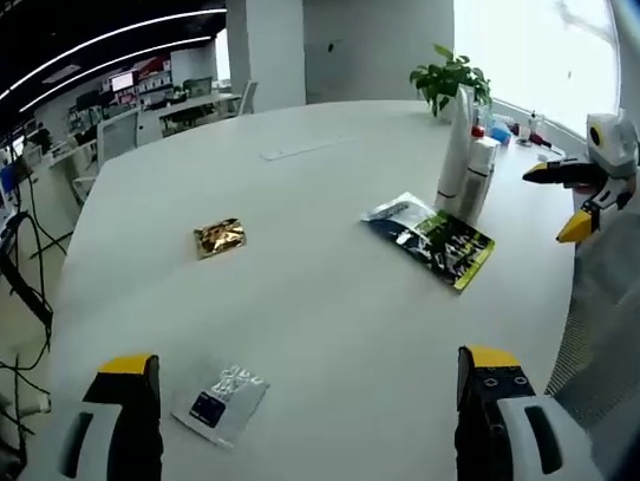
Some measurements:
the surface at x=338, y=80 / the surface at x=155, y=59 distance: 412.7 cm
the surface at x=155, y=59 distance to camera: 338.8 cm
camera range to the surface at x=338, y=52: 267.0 cm
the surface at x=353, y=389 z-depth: 16.0 cm
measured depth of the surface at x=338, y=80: 292.5 cm
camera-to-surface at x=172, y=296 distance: 22.2 cm
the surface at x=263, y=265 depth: 26.0 cm
